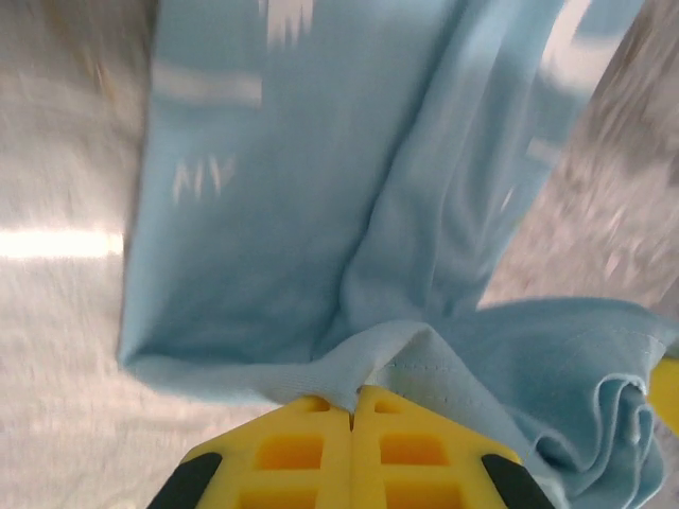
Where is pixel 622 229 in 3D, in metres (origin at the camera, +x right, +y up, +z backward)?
(0.240, 0.022, -0.357)

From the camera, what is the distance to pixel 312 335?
0.204m

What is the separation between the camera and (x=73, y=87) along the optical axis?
11.2 centimetres

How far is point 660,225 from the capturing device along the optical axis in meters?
0.398

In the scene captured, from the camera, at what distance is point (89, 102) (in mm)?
115

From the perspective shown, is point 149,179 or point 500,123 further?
point 500,123

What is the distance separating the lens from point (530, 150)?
9.06 inches

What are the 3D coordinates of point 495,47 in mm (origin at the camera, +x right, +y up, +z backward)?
(65, 89, -177)

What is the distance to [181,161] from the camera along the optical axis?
13.5 centimetres

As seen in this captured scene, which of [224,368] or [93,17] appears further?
[224,368]

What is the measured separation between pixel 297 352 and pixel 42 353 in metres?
0.102

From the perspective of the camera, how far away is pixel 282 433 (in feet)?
0.231

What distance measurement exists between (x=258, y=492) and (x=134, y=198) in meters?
0.109

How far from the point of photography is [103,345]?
0.157 meters

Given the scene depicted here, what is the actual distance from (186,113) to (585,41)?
197 mm

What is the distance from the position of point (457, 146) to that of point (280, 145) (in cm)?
8.7

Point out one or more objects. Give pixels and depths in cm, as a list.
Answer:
- t-shirt (277, 234): 17.1 cm

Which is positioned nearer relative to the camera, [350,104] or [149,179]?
[149,179]
